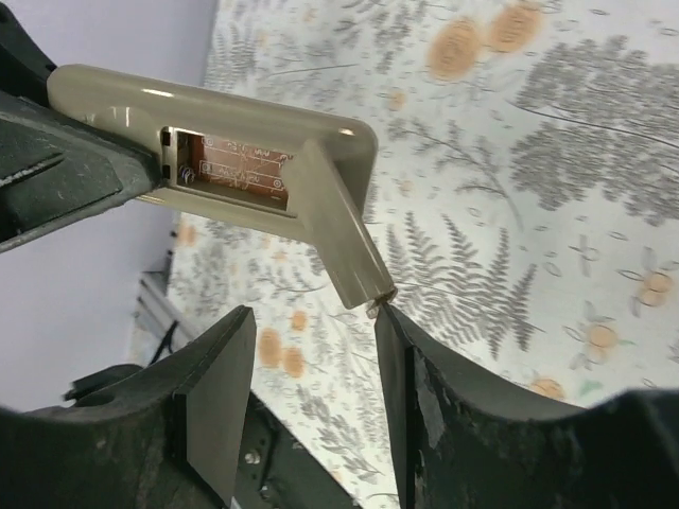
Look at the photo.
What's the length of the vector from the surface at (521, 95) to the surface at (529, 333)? 13.7 cm.
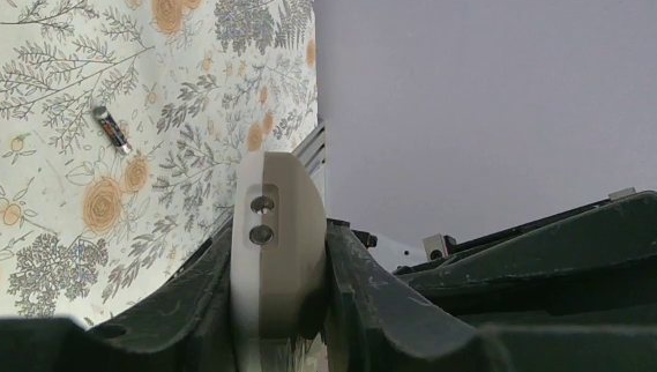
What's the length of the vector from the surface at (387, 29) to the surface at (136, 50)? 46.3 cm.
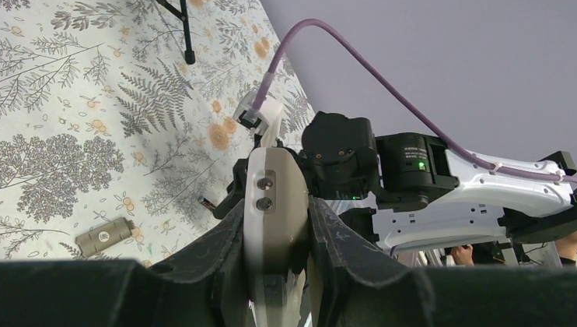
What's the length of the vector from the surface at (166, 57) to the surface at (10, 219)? 30.3 cm.
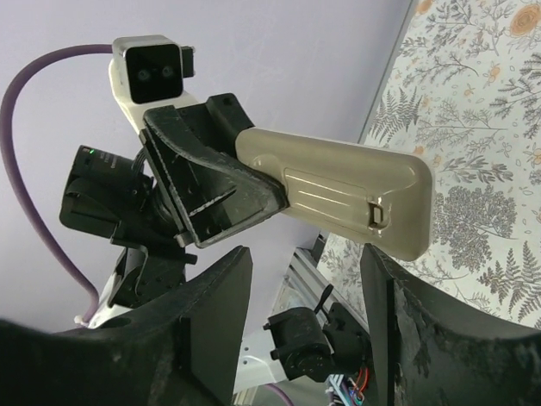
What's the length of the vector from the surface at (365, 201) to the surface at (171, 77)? 19.7 cm.
